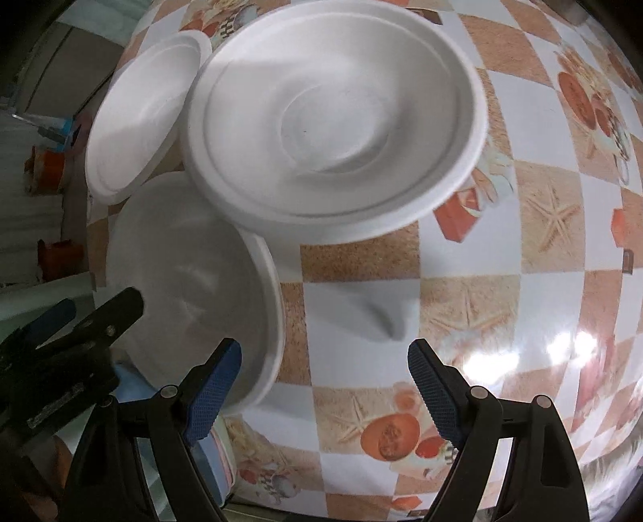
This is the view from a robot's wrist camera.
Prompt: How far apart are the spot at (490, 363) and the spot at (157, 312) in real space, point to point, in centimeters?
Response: 25.2 cm

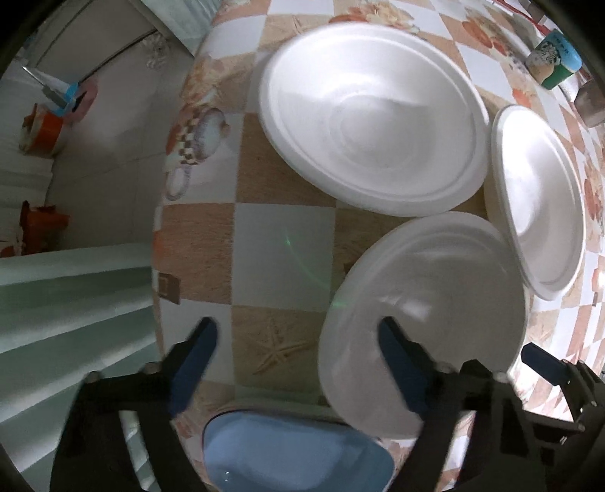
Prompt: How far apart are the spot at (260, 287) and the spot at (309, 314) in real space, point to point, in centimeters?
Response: 3.6 cm

